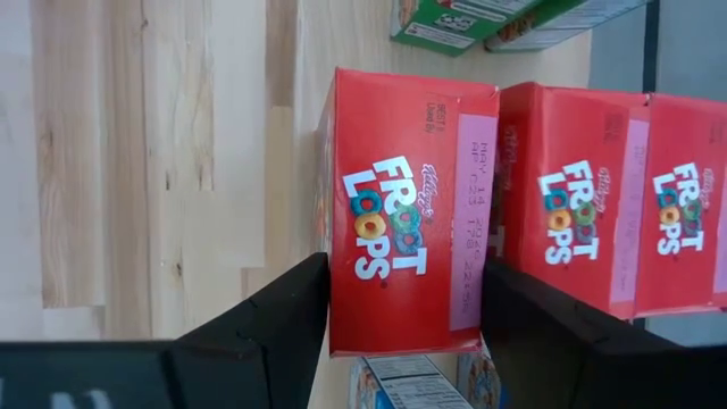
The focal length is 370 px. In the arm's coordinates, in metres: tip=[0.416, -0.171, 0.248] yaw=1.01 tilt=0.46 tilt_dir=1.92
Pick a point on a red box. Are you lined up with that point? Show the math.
Red box: pixel (683, 260)
Going straight down, the gripper lands at: (401, 270)
Offset right in the image ≈ 0.088 m
Offset up in the image ≈ 0.002 m
Image right, in the arm's axes = (cos(yaw), sin(yaw)) = (cos(1.01), sin(1.01)) = (0.532, 0.847)
Image up, in the arm's axes = (-sin(yaw), cos(yaw)) = (-0.847, 0.532)
Move = offset right · image right + offset up · image up = 0.088 · (0.532, 0.847) + 0.002 · (-0.847, 0.532) = (0.045, 0.076) m
Goal = tip + move = (0.416, -0.171) + (0.045, 0.076) = (0.461, -0.095) m
Length of the move = √(0.045² + 0.076²) = 0.088 m
Lined up (within 0.02 m)? 0.088 ≥ 0.02, so no
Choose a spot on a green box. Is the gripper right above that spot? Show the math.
Green box: pixel (443, 26)
Going straight down, the gripper lands at: (401, 270)
Offset right in the image ≈ 0.049 m
Offset up in the image ≈ 0.110 m
Image right, in the arm's axes = (cos(yaw), sin(yaw)) = (cos(1.01), sin(1.01)) = (0.532, 0.847)
Image up, in the arm's axes = (-sin(yaw), cos(yaw)) = (-0.847, 0.532)
Move = offset right · image right + offset up · image up = 0.049 · (0.532, 0.847) + 0.110 · (-0.847, 0.532) = (-0.067, 0.100) m
Goal = tip + move = (0.416, -0.171) + (-0.067, 0.100) = (0.349, -0.071) m
Length of the move = √((-0.067)² + 0.100²) = 0.120 m
Lined up (within 0.02 m)? 0.120 ≥ 0.02, so no
